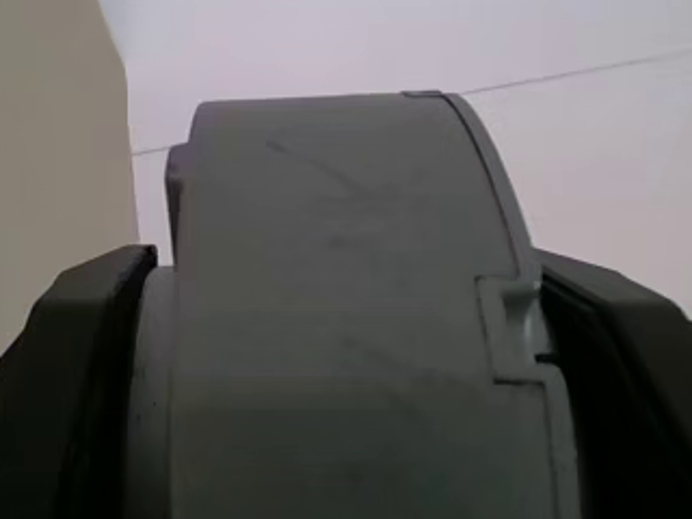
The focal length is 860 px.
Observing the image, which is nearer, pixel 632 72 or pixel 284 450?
pixel 284 450

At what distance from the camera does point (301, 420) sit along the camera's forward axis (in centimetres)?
6.6

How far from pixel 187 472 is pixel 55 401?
1.2cm

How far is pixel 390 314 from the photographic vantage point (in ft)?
0.238

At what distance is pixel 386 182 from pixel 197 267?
2.0 centimetres

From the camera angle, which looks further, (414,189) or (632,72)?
(632,72)

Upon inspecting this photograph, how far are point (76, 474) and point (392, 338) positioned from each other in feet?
0.088

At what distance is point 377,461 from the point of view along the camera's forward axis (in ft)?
0.217

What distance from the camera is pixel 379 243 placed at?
78 millimetres

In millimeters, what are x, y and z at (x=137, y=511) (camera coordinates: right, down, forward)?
(-17, 21, 70)

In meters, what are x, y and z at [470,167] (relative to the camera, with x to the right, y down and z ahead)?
(0.012, -0.009, 0.086)

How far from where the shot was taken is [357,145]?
88 mm

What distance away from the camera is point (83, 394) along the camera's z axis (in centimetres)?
6.7

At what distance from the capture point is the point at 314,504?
0.064 meters

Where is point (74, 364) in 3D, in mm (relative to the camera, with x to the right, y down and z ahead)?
(-23, 9, 70)

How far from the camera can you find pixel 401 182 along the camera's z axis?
8.4cm

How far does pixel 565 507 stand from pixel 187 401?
29mm

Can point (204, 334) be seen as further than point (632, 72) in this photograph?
No

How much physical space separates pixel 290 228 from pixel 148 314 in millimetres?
17

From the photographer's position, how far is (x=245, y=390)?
2.64 inches
